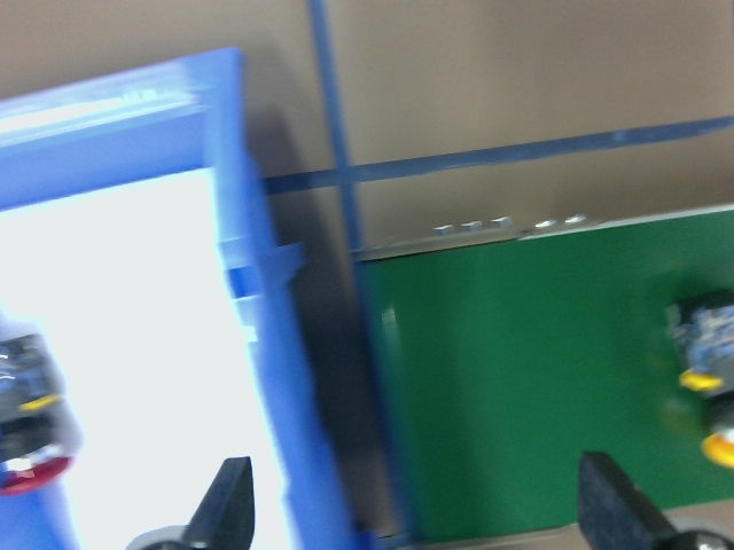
In the end effector's own frame, reaching the green conveyor belt takes a move of 0.062 m to the right, 0.008 m up and 0.101 m forward.
